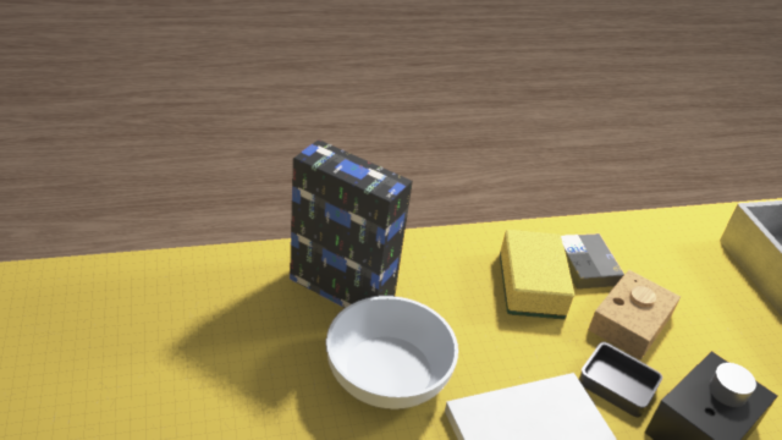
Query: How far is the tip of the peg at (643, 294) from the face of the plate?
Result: 0.6 cm
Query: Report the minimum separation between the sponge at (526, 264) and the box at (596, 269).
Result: 0.8 cm
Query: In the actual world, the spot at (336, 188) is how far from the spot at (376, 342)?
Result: 16.2 cm
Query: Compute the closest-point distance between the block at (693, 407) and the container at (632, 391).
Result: 1.2 cm
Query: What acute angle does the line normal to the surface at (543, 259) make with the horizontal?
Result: 90°
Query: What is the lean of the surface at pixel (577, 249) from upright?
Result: 90°
